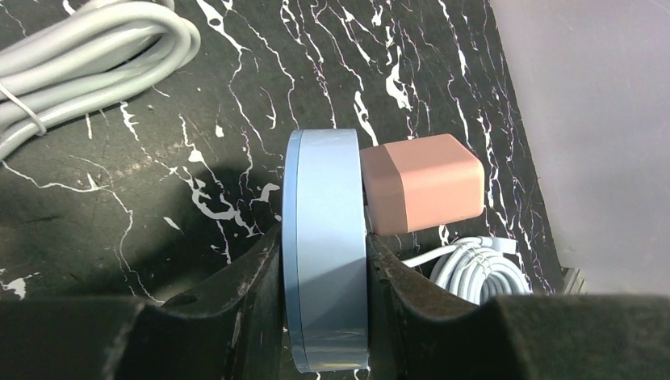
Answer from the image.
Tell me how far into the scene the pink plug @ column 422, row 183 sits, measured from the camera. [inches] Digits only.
5.1
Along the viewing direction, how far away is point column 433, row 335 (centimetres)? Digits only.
4.9
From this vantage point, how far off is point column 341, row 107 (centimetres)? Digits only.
27.1
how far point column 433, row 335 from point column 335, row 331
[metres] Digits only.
0.072
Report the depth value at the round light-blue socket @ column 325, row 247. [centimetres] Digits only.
11.3
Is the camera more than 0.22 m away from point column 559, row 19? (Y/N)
Y
